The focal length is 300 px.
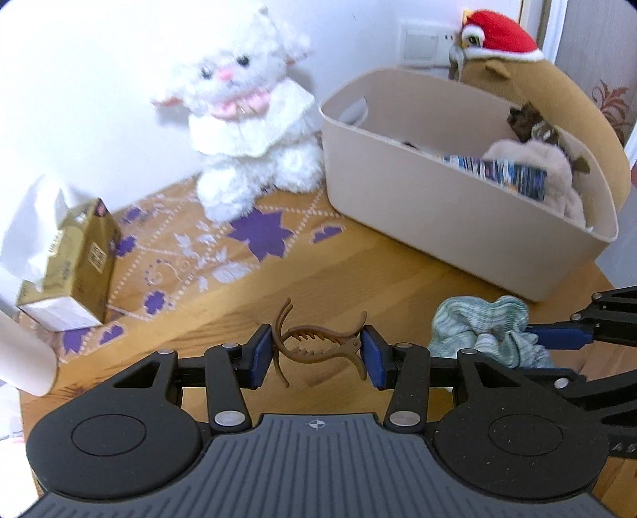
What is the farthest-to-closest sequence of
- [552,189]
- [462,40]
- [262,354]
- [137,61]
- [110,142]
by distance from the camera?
[462,40] > [110,142] > [137,61] > [552,189] > [262,354]

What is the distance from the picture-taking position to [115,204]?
0.344 metres

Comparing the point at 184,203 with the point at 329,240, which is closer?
the point at 329,240

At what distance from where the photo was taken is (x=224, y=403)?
0.067m

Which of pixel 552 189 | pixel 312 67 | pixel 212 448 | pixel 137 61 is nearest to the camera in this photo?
pixel 212 448

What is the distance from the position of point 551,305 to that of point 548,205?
0.133 metres

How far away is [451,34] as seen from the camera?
0.381 meters

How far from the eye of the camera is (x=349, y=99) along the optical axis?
0.941 feet

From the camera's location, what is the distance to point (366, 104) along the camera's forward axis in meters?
0.328

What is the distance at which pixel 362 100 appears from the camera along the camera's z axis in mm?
319

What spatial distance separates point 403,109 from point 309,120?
6.20 inches

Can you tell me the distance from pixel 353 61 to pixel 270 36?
7.90 inches

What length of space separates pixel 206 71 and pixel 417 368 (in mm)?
269

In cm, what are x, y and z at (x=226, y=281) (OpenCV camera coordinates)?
(-8.7, 2.0, 27.6)

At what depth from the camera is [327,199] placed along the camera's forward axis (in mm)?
336

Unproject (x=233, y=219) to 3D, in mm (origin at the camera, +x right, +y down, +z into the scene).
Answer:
(-94, -46, 322)

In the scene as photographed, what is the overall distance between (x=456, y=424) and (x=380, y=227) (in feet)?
0.804

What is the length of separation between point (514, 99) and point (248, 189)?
0.445 m

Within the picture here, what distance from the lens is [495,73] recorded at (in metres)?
0.346

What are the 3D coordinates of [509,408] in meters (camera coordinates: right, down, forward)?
(0.048, 0.037, 0.056)

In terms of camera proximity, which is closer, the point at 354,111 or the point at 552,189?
the point at 552,189

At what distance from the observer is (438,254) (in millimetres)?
265
